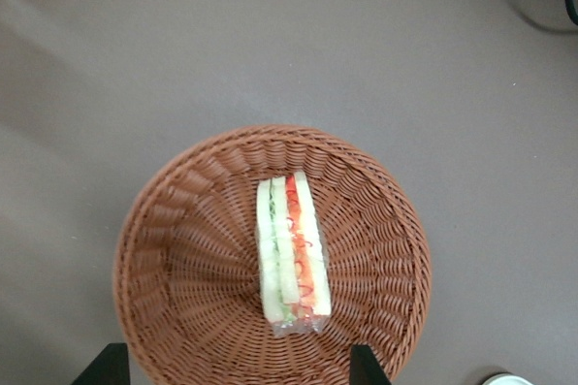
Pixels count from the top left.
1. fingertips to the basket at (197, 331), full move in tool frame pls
2.5 inches left, 3.6 inches down and 8.6 inches forward
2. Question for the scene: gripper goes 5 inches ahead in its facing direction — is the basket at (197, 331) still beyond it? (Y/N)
Y
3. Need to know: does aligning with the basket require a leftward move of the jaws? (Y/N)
Y
